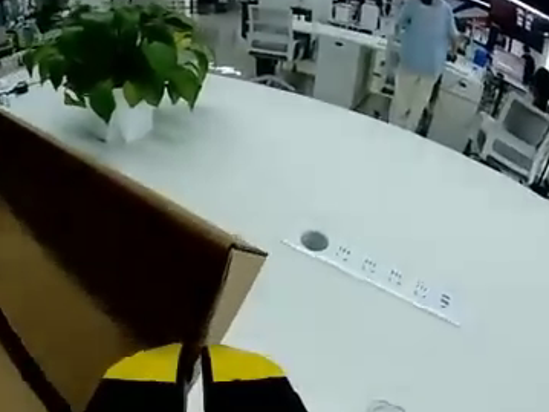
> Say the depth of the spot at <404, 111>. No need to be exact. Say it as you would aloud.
two thousand four hundred ninety-four millimetres
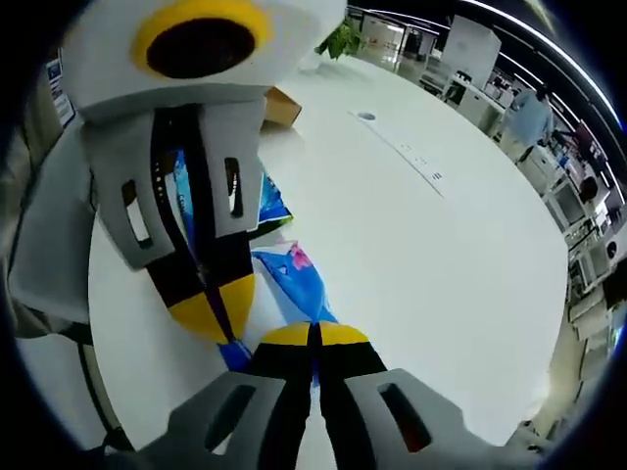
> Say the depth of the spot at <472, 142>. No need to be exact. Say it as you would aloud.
four hundred fifty-three millimetres
